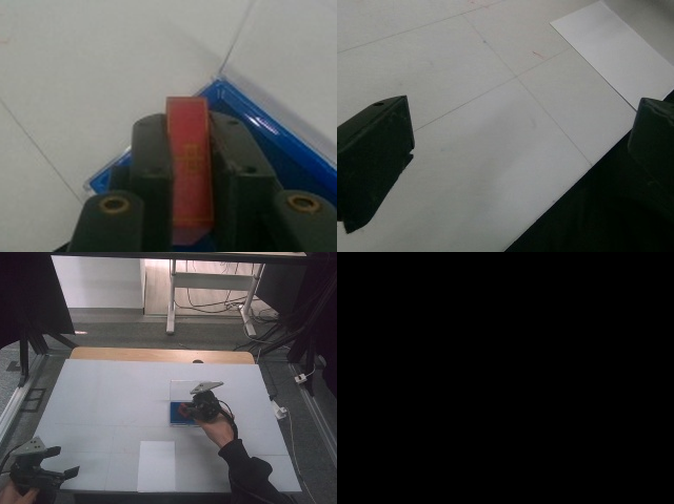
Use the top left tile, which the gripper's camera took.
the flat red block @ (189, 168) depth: 9.4 cm
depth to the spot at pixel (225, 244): 7.9 cm
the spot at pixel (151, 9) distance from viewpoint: 23.4 cm
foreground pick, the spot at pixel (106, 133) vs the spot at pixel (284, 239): the spot at pixel (284, 239)
